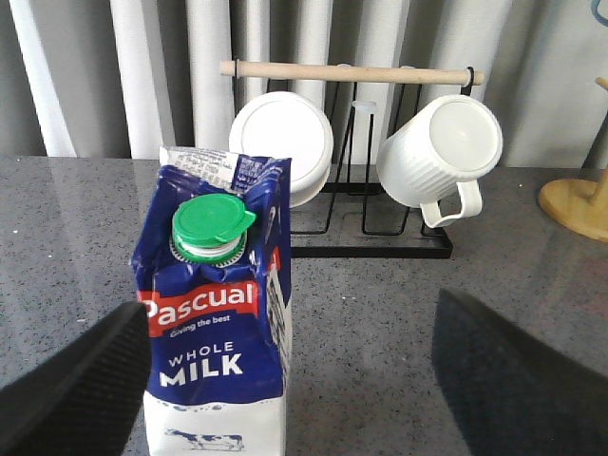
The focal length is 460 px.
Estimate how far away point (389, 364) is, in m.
0.371
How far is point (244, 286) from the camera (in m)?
0.193
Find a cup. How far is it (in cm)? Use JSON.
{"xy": [438, 156], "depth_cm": 37.9}
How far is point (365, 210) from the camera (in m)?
0.505
